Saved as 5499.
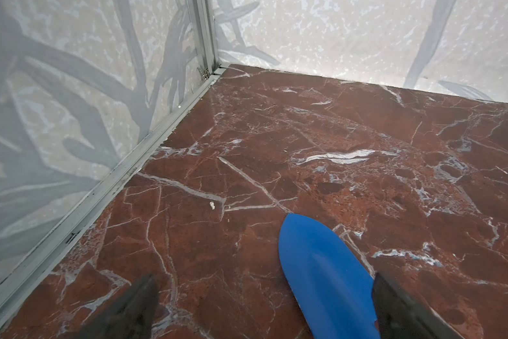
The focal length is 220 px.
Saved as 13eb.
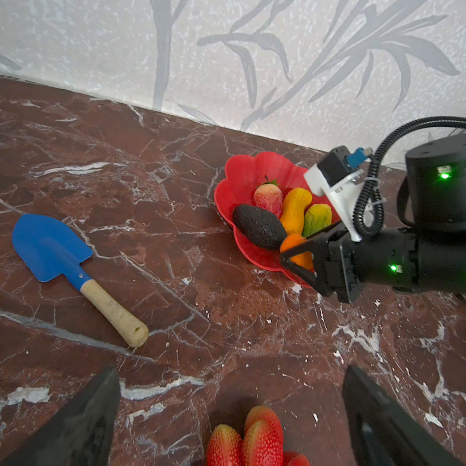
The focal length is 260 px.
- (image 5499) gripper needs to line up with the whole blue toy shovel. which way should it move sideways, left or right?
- Right
